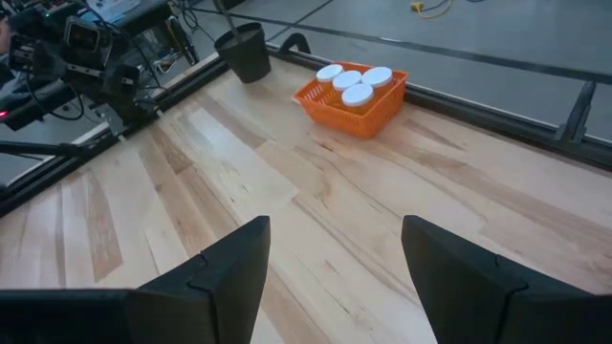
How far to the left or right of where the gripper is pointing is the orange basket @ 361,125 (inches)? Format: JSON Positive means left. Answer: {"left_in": -3}
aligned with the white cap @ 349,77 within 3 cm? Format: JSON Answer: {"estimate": false}
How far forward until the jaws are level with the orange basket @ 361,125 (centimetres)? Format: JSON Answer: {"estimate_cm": 34}
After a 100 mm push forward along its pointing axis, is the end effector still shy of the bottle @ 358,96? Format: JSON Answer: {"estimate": true}
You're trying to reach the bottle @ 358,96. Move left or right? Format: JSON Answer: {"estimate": "right"}
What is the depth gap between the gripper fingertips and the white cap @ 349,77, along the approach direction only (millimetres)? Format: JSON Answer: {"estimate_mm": 401}
